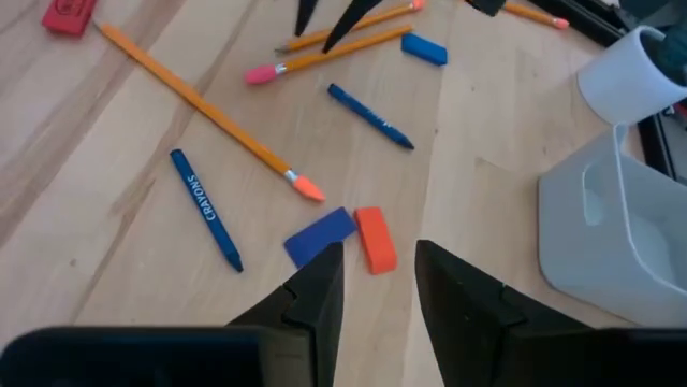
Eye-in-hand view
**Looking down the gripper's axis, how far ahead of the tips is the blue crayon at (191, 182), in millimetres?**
108

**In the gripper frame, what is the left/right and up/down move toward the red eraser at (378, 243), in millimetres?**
right 13; down 63

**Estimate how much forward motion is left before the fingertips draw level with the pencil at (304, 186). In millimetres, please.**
132

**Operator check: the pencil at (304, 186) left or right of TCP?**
left

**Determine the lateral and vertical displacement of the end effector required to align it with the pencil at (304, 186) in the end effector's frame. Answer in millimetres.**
left 39; down 24

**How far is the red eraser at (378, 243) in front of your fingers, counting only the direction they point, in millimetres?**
123

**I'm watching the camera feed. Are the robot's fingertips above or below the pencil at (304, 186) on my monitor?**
below

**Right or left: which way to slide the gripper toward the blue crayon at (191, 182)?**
left

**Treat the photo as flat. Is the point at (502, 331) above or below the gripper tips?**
below

